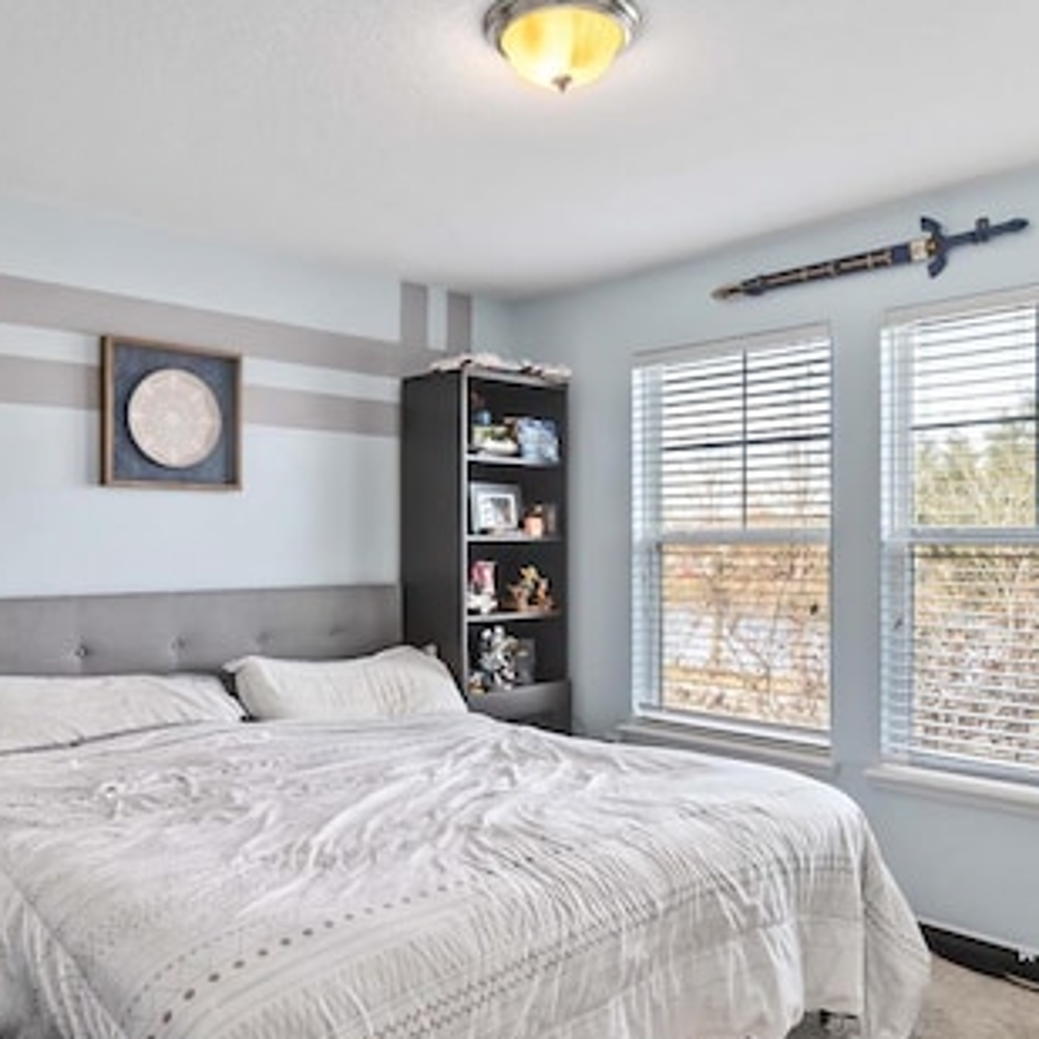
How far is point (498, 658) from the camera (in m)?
4.484
